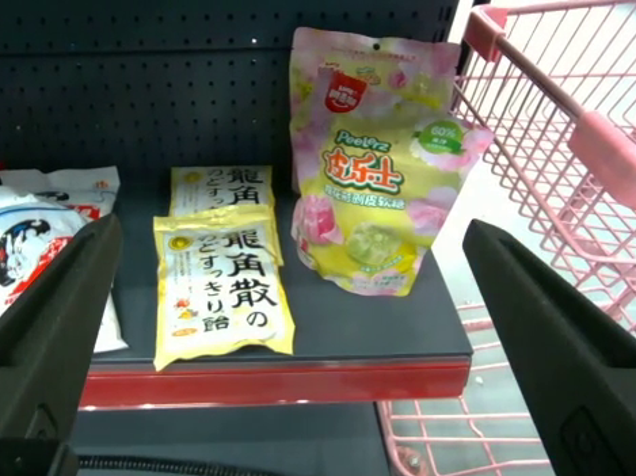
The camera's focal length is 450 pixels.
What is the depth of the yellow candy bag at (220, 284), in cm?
42.4
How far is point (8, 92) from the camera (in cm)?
49.6
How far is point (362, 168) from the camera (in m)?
0.381
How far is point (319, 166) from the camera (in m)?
0.408
